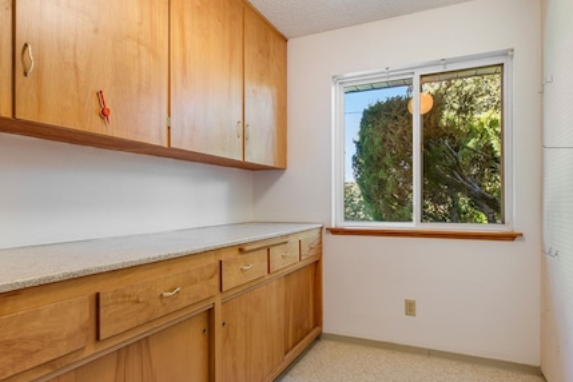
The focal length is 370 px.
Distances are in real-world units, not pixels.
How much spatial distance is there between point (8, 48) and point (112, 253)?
690 mm

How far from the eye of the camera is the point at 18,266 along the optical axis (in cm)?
96

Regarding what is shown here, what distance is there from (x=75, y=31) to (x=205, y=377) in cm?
140

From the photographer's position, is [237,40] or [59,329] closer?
[59,329]

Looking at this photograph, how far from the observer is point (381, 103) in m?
2.87

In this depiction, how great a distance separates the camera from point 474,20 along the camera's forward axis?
2.55m

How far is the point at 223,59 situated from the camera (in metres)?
2.14

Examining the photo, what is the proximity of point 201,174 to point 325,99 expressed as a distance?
1.13m

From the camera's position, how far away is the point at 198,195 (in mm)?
2392

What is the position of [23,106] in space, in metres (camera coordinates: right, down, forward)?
(-0.81, -0.26, 1.08)

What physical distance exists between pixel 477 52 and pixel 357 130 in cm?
89

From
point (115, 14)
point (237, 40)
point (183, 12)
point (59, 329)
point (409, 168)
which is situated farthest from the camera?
point (409, 168)

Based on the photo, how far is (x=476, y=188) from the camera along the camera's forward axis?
261cm

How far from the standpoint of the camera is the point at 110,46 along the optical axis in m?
1.38

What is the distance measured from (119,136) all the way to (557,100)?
215 centimetres

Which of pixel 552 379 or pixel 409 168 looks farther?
pixel 409 168

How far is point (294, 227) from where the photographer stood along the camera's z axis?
95.5 inches

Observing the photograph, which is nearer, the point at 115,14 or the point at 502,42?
the point at 115,14

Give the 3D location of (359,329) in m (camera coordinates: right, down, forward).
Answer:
(0.52, 1.01, 2.72)

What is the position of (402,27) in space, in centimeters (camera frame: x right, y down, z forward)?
(79, -112, 270)

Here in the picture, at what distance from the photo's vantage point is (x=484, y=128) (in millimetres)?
2608

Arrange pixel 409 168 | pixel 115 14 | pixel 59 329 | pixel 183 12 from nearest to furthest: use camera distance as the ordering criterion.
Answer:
pixel 59 329
pixel 115 14
pixel 183 12
pixel 409 168

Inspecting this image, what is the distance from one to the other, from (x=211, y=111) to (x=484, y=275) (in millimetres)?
1984
